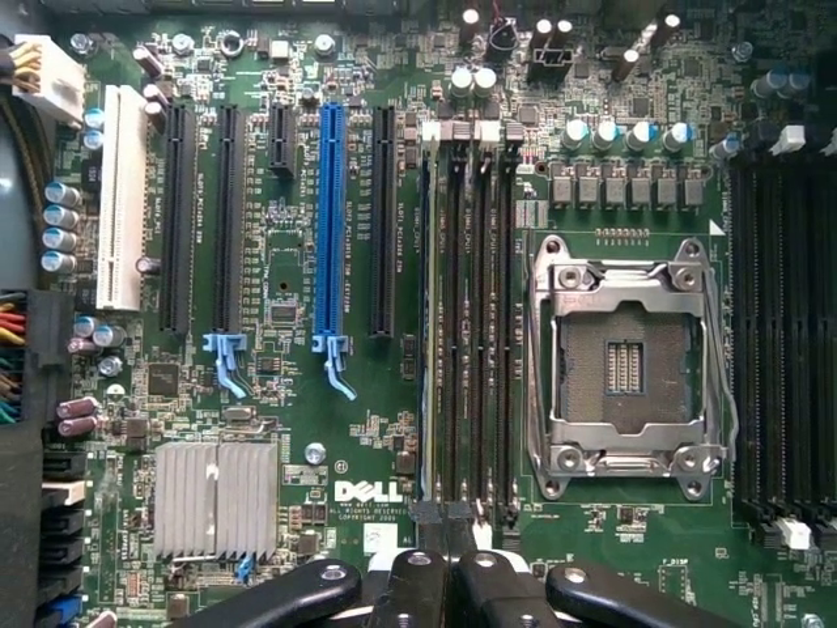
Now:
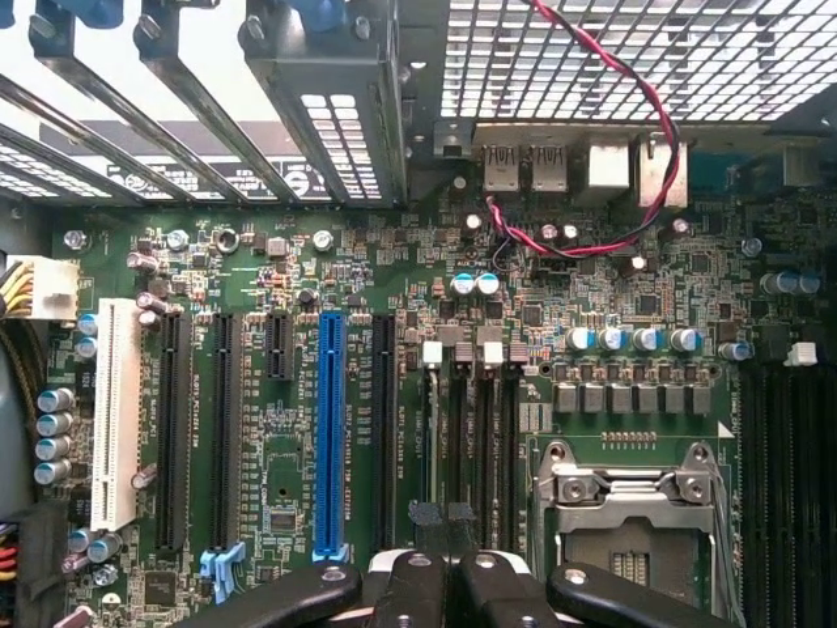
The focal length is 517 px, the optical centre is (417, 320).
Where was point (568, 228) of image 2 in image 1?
[563, 23]
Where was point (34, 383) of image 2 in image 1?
[41, 177]
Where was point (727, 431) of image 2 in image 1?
[718, 228]
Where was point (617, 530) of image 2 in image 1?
[612, 317]
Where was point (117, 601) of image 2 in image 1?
[121, 392]
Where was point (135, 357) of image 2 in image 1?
[141, 150]
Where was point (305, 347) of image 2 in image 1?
[307, 146]
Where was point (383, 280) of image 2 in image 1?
[383, 83]
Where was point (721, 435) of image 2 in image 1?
[712, 232]
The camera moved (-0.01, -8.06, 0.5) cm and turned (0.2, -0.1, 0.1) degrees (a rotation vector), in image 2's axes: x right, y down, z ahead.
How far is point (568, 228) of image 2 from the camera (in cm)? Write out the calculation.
Match in image 1: (563, 23)
Lens distortion: small
Corrected for the turn = (563, 23) rotated by (-0.2, 0.1, -0.1) degrees = (563, 25)
Parallax in y = 25 - 228 = -203 px
Pixels from centre = 25 - 320 = -295 px
Depth = (focal length · move down - pixels from centre · move ahead) / parallax = (517 · (-8.06) - (-295) · 0.5) / (-203) = (-4167.02 - (-147.5)) / (-203) = -4019.52 / (-203) = 19.8 cm
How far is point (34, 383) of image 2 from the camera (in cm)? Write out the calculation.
Match in image 1: (41, 177)
Lens distortion: small
Corrected for the turn = (41, 177) rotated by (-0.2, 0.1, -0.1) degrees = (42, 180)
Parallax in y = 180 - 383 = -203 px
Pixels from centre = 180 - 320 = -140 px
Depth = (focal length · move down - pixels from centre · move ahead) / parallax = (517 · (-8.06) - (-140) · 0.5) / (-203) = (-4167.02 - (-70)) / (-203) = -4097.02 / (-203) = 20.2 cm
